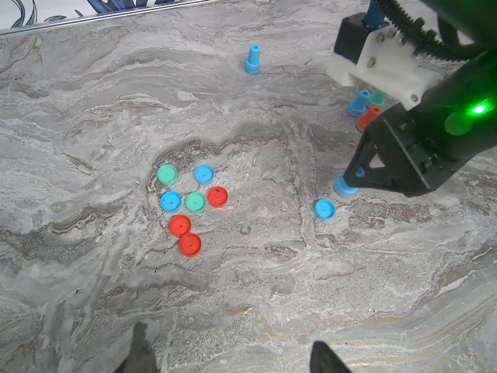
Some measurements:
Question: If the gripper moves 5 inches in the direction it points, is it still short of the outer red cap at pixel (219,194), or not?
Answer: yes

Question: If the end effector travels 20 inches straight along where it's pointed, does it stop short of the round blue cap at pixel (325,207)?
Answer: no

Question: what's the forward distance to the green cap at pixel (195,199) from the fingertips along the approach axis
In inches, please.
Answer: about 9.8 inches

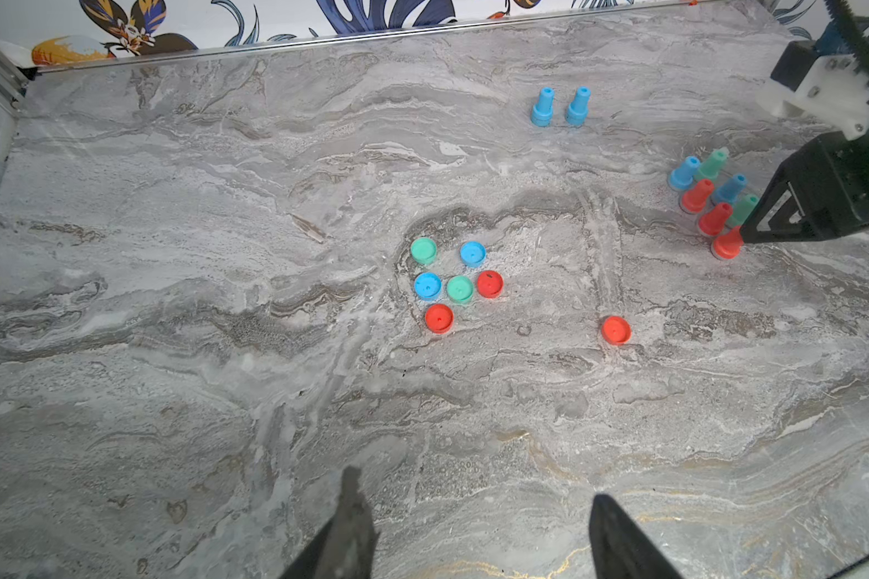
Question: If the gripper moves 8 inches in the direction it points, is it still short of the red round cap at pixel (616,331), or not?
Answer: yes

Question: If the end effector travels 30 inches straight along where it's pointed, does it stop short of the blue cap at pixel (472,252)?
Answer: no

Question: what's the forward distance to the green cap at pixel (424,248) from the fingertips along the approach axis
In inches, please.
Answer: about 12.0 inches

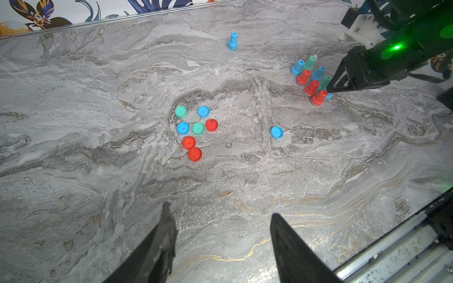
Question: If the gripper moves 6 inches in the direction it points, is it still short of the green cap at pixel (181,110), or not?
Answer: yes

Question: If the end effector travels 4 inches straight along where it's pointed, does it stop short of the red cap at pixel (189,142)?
Answer: yes

Question: what's the forward distance to the blue cap at pixel (183,126) from the fingertips along the approach axis
In inches, please.
Answer: about 9.7 inches

